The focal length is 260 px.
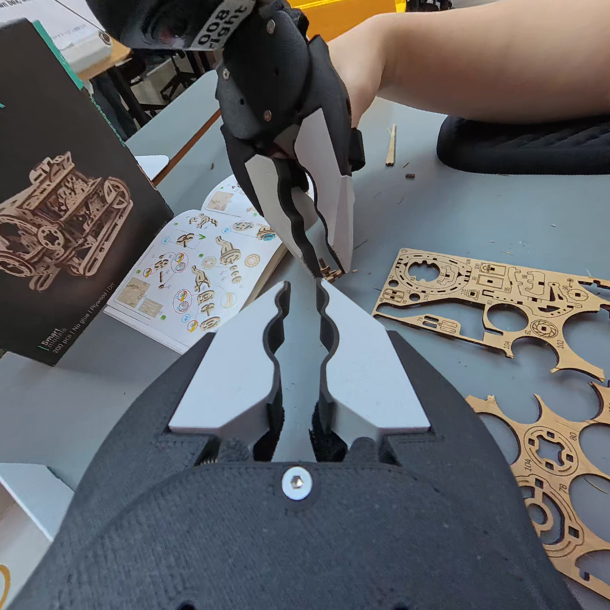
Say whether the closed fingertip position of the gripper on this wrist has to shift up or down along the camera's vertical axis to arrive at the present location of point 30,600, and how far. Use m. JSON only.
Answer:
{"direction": "down", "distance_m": 0.061}

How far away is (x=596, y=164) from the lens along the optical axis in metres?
0.226

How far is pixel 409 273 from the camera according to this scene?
211mm

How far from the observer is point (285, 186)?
0.190 m

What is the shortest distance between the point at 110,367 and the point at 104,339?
0.109 feet

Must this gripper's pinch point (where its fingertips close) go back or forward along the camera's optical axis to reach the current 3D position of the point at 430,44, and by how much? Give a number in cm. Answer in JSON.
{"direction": "forward", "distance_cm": 5.9}

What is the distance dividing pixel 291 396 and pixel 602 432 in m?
0.169

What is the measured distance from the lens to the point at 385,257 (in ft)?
0.735

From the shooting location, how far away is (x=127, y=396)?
0.195m

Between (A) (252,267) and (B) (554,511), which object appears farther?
(A) (252,267)

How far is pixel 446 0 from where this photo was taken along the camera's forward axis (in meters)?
1.580

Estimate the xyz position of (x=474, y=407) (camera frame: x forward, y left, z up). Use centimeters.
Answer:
(14.7, -9.8, -5.9)

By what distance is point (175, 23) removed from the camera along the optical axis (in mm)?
119

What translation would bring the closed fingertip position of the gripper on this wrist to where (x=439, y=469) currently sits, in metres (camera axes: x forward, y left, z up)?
(-0.097, -0.030, -0.050)

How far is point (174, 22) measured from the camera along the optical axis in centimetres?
11.7

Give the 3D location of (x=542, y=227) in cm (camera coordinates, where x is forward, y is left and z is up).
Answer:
(21.0, -19.6, 6.3)

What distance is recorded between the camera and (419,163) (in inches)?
11.33

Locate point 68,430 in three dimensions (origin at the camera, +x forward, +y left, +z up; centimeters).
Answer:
(18.8, 17.4, -9.2)

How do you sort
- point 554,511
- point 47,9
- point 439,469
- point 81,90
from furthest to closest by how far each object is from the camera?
point 47,9, point 81,90, point 554,511, point 439,469

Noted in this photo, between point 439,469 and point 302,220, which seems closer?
point 439,469

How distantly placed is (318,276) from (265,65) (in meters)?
0.137

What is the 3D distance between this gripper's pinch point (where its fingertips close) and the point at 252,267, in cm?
9.0

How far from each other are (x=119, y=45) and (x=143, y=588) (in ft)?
1.631

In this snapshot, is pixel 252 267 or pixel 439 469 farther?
pixel 252 267

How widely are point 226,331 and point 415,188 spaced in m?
0.259

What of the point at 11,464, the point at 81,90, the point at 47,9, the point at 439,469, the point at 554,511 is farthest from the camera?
the point at 47,9

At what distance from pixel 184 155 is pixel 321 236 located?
12.52 inches
